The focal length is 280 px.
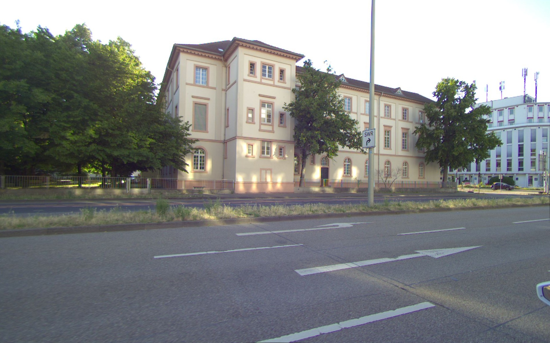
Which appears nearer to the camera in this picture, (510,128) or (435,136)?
(435,136)

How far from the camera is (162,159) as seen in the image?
22537mm

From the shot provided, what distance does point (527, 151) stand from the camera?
239ft

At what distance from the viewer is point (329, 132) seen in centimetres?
2675

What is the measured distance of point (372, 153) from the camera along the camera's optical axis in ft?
124

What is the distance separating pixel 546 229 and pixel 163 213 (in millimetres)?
11397

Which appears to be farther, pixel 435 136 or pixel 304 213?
pixel 435 136

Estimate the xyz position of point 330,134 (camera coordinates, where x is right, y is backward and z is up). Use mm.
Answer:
(5017, -26654, 3558)

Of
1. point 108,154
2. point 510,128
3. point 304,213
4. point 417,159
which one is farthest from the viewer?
point 510,128

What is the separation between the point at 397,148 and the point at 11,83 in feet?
131

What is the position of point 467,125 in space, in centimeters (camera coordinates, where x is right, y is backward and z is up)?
(2368, -3498, 571)

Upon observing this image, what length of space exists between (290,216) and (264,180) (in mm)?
16432

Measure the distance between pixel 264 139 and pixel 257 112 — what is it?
2444 millimetres

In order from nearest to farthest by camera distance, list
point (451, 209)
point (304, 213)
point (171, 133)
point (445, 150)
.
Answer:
point (304, 213) < point (451, 209) < point (171, 133) < point (445, 150)

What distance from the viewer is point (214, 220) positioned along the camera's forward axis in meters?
8.22

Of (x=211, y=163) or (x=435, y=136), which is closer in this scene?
(x=211, y=163)

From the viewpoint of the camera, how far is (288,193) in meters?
23.9

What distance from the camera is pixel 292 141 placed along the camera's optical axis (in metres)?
27.2

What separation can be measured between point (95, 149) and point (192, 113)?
31.2 ft

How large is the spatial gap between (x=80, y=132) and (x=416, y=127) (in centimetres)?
3815

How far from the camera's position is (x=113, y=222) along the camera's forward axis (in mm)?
7061

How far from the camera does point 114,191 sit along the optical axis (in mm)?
20886

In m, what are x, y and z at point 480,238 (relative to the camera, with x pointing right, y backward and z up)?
(5.06, -7.02, -1.55)
